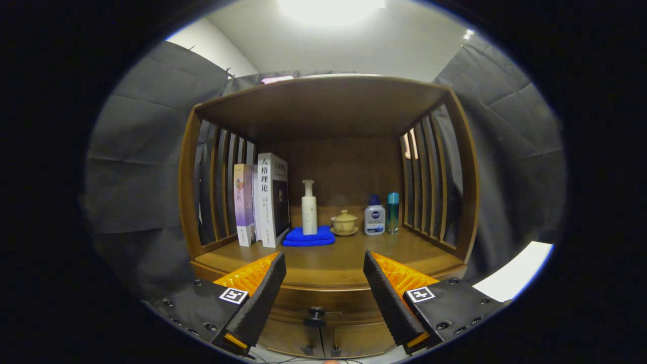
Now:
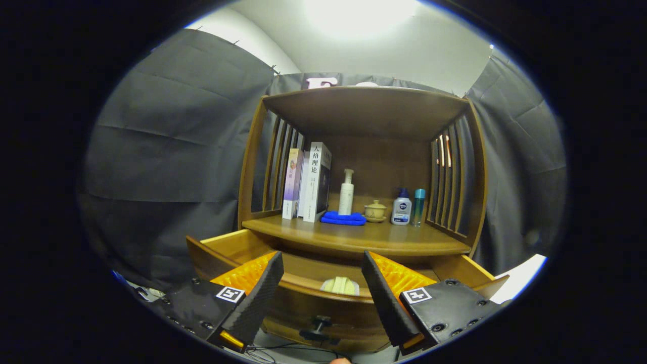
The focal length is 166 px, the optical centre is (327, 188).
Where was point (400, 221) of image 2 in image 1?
[374, 232]
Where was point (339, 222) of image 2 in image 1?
[304, 243]
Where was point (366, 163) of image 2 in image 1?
[328, 169]
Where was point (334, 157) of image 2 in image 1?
[291, 167]
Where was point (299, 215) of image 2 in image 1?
[259, 239]
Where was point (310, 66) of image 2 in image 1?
[268, 66]
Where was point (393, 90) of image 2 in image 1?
[357, 79]
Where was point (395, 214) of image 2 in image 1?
[368, 225]
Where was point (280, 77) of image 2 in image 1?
[234, 80]
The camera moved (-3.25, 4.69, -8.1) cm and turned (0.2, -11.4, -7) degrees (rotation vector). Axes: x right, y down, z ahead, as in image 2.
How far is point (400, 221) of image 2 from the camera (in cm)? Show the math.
Match in image 1: (374, 232)
Lens distortion: too large to triangulate
Depth ≈ 50.3 cm
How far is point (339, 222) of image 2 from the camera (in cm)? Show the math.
Match in image 1: (304, 243)
Lens distortion: too large to triangulate
Depth ≈ 47.6 cm
